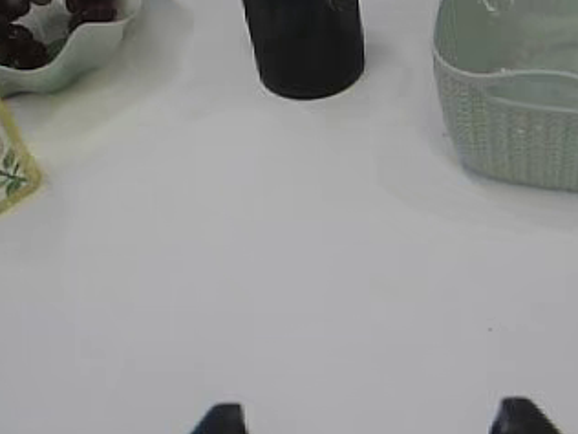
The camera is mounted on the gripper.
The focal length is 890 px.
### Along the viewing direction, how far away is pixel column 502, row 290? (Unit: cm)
49

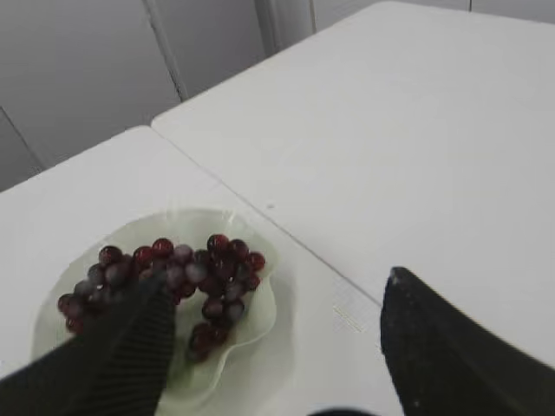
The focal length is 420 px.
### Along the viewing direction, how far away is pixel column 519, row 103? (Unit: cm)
57

